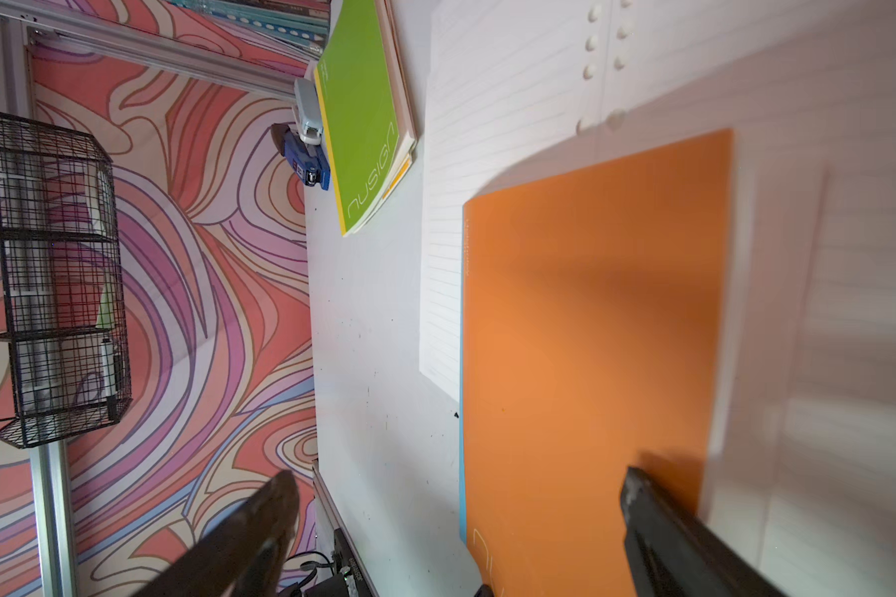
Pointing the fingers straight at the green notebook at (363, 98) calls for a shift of 98 mm to the left and 105 mm up.
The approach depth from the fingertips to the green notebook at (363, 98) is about 299 mm.
